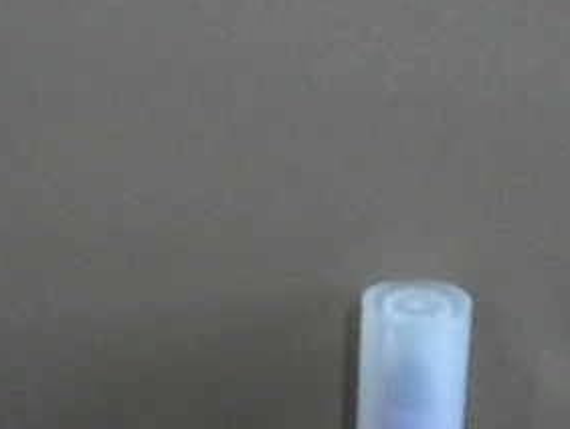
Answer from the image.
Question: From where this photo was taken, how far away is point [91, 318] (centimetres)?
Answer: It's 14.3 cm away.

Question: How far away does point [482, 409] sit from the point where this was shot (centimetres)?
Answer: The camera is 14.7 cm from point [482, 409].

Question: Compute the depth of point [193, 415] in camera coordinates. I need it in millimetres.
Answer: Roughly 148 mm from the viewpoint.

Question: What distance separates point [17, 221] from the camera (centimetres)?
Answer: 13.8 cm.

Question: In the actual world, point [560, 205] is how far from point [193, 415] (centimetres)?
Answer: Close to 6.5 cm.

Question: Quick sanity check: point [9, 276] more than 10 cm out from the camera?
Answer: yes

